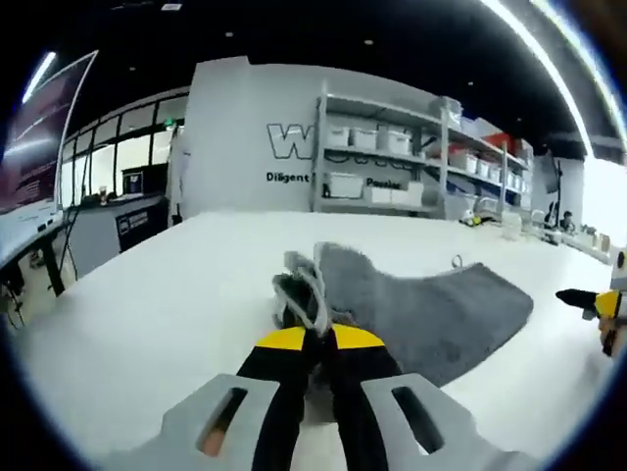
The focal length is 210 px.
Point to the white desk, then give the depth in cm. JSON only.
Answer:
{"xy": [147, 304], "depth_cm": 19.5}

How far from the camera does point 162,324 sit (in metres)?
0.171

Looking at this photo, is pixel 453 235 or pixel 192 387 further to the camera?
pixel 453 235

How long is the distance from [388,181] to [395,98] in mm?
1284

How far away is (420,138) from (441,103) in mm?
665

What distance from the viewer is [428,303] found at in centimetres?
21.4

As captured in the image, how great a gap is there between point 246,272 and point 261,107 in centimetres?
258.4

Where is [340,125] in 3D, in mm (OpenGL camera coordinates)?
(299, 1418, -2434)

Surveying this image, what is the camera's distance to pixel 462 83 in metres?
1.839

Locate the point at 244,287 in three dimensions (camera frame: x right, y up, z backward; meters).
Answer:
(-0.105, -0.077, -0.280)

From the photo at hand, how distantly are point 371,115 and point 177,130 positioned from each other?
2.381 m

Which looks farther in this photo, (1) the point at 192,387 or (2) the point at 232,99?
(2) the point at 232,99

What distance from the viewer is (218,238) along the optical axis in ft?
1.630

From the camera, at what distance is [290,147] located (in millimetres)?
2428

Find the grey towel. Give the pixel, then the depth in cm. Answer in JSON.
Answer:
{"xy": [431, 309], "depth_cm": 20.5}

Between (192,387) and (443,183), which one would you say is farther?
(443,183)

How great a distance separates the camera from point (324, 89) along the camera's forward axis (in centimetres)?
170.9

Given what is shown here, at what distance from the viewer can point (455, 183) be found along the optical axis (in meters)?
2.854

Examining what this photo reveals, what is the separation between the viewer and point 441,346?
15.4cm
